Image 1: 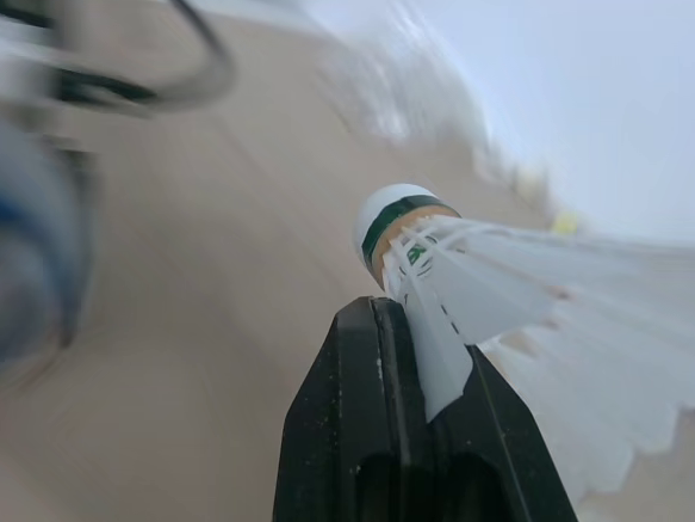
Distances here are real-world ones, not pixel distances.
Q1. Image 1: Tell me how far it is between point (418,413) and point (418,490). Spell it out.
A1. One centimetre.

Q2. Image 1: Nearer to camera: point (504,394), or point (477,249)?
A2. Point (504,394).

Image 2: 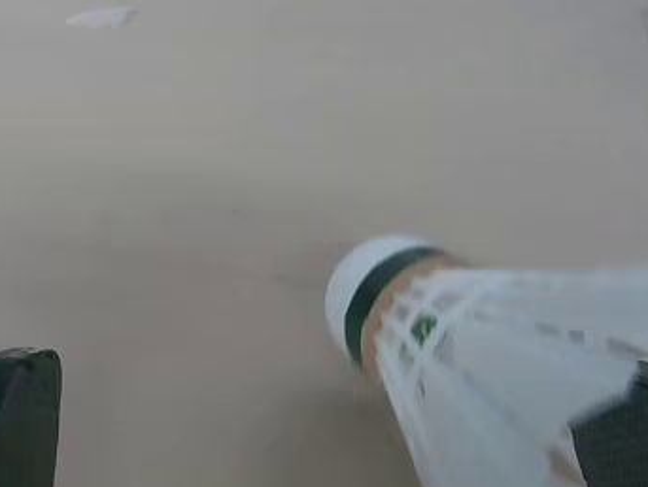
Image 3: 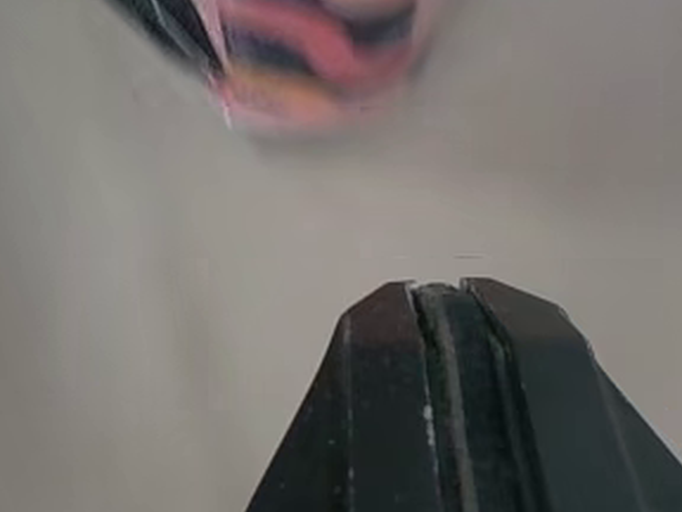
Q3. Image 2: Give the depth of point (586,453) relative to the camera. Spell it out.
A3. Nine centimetres.

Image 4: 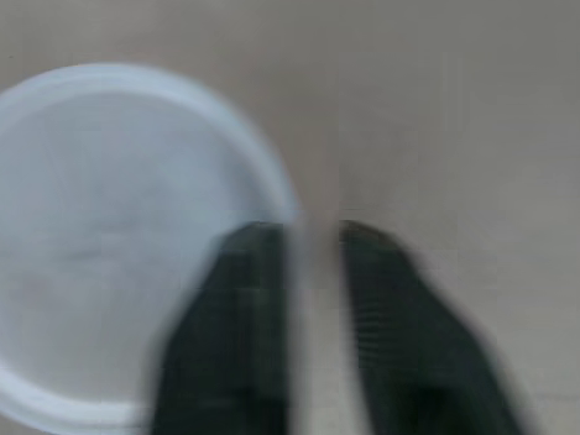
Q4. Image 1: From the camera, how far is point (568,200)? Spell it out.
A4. Fifty-nine centimetres.

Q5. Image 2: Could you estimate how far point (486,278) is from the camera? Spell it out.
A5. Eleven centimetres.

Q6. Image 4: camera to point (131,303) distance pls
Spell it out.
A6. Ten centimetres.

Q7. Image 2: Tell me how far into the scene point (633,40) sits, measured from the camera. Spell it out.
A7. Twenty centimetres.

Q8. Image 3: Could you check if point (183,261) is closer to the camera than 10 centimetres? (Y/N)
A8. N.

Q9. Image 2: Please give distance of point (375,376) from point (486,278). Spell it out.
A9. Three centimetres.

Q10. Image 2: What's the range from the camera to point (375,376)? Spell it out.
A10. Thirteen centimetres.

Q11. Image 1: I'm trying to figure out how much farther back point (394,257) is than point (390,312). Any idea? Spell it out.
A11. Two centimetres.

